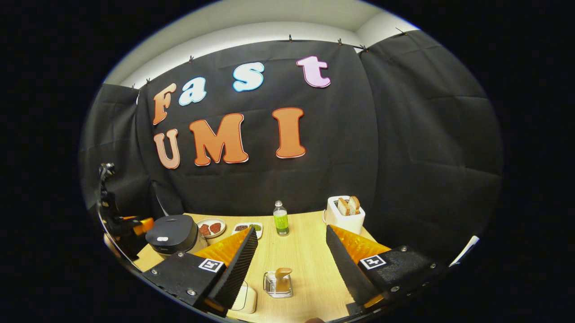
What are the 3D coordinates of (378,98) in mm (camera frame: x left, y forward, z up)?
(-552, 661, 467)

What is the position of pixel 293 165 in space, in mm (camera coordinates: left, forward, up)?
(-20, 785, -2)

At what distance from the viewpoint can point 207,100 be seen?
2.197 feet

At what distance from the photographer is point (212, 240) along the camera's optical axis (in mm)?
535

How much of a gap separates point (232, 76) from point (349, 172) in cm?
98.0

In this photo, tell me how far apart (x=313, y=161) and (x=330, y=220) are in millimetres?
377

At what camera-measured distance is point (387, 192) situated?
2.269 feet

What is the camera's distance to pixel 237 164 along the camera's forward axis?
77.0 centimetres

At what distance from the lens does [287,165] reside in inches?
30.88

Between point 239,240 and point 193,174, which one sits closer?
point 239,240

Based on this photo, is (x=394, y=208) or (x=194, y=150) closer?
(x=394, y=208)

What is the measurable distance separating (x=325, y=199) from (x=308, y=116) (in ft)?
1.862

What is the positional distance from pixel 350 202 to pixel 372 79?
2.869ft

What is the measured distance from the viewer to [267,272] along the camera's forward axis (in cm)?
35.9

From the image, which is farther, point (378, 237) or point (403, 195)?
point (378, 237)

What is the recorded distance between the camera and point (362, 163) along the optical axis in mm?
796

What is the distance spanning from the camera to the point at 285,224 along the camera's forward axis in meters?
0.579

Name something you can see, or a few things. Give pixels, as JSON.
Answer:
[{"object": "clear chopstick holder", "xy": [277, 285]}]
